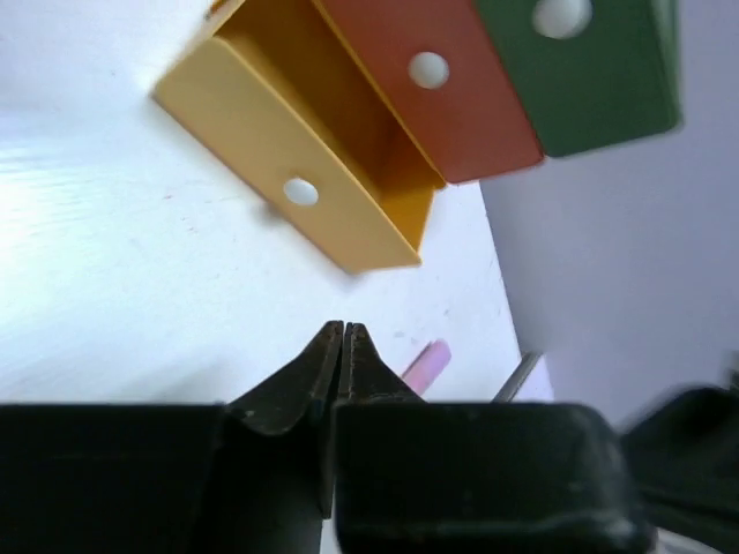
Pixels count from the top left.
how far to the yellow drawer located at (270, 92) from the fingertips
Use a full sentence.
=> The yellow drawer located at (270, 92) sits 13.8 cm from the gripper's fingertips.
if the hand moves 10 cm straight ahead, does it still fall short of the red drawer located at (468, 124)
Write 1 for yes and 0 for no.
=> 1
What's the left-right separation from the fingertips to the red drawer located at (468, 124)? Use a full sentence.
=> Laterally, the red drawer located at (468, 124) lies away from the gripper tips by 7.0 cm right.
